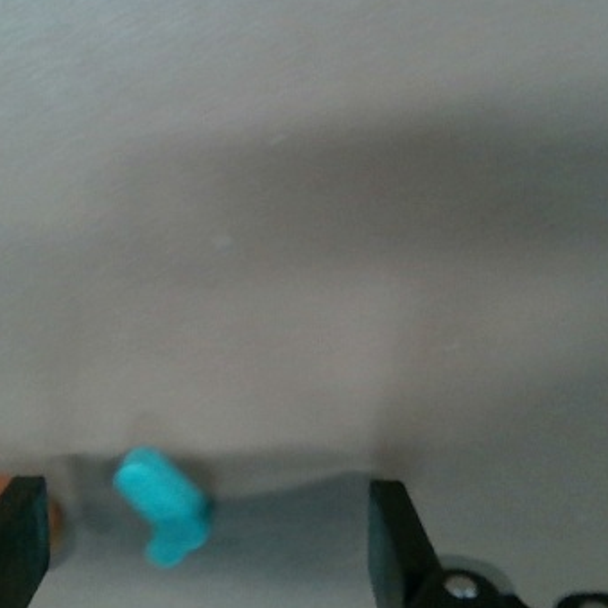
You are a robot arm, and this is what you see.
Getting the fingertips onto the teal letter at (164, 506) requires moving 1 cm left, 1 cm up and 1 cm back.
